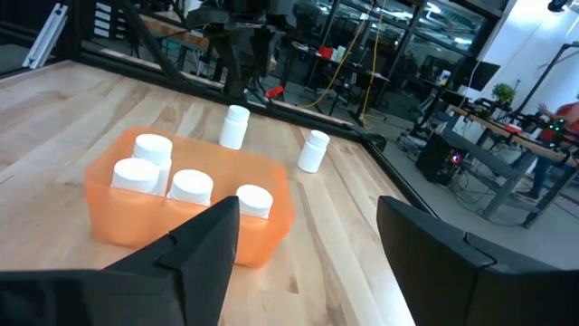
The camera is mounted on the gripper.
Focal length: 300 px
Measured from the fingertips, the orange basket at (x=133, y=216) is 19.4 cm away.
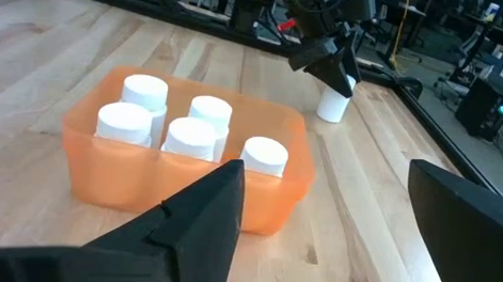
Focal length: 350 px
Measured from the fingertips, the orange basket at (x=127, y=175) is 19.0 cm away.
